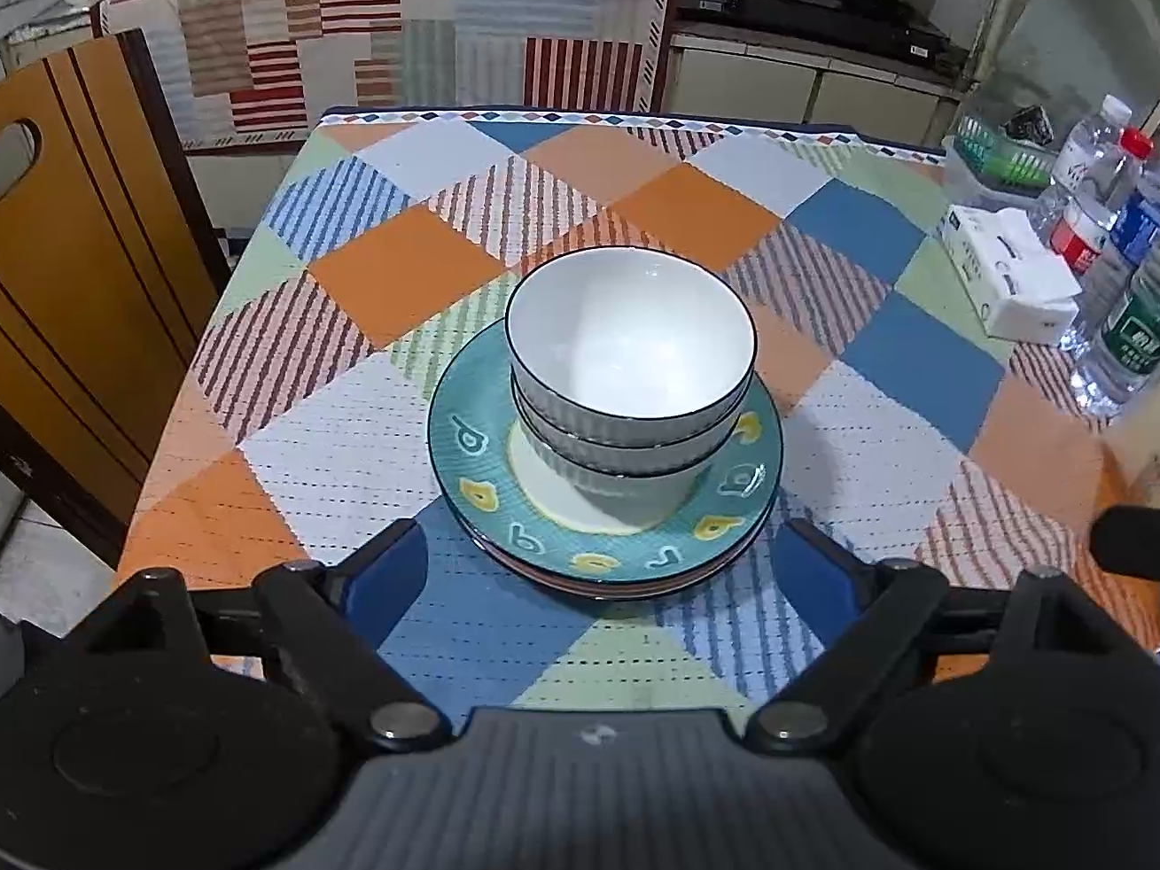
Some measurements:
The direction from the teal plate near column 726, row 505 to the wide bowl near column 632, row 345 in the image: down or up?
up

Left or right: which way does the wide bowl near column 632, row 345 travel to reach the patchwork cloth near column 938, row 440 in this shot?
right

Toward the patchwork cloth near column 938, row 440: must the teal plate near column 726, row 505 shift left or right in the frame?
right

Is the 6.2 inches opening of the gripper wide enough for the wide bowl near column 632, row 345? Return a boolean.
true

